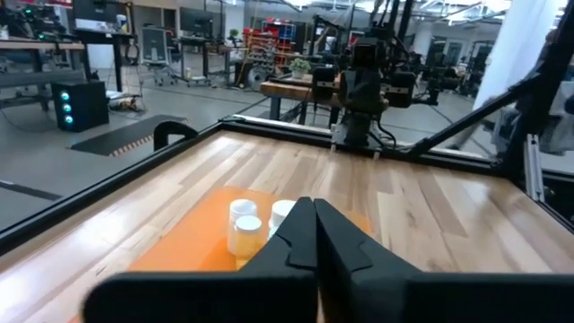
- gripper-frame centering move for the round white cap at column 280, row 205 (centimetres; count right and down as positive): -2.1, 9.7
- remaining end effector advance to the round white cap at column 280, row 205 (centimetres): 19.1
